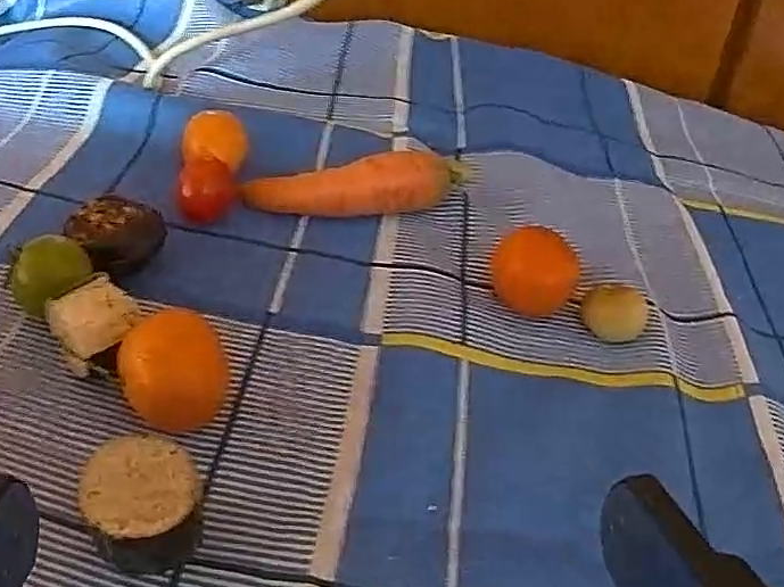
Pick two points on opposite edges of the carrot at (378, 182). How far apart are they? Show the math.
Physical size ≈ 10.8 cm
Opposite edges: (243, 197), (463, 174)
Size in pixels = √((463 − 243)² + (197 − 174)²) = 221 px
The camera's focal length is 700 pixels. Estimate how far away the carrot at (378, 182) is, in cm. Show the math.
Distance from the camera = focal length × physical size / size in pixels = 700 × 10.8 / 221 = 34.2 cm
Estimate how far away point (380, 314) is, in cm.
28.3
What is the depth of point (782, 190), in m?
0.396
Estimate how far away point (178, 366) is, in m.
0.212
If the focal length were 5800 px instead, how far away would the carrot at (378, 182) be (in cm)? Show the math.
Distance from the camera = focal length × physical size / size in pixels = 5800 × 10.8 / 221 = 283.4 cm
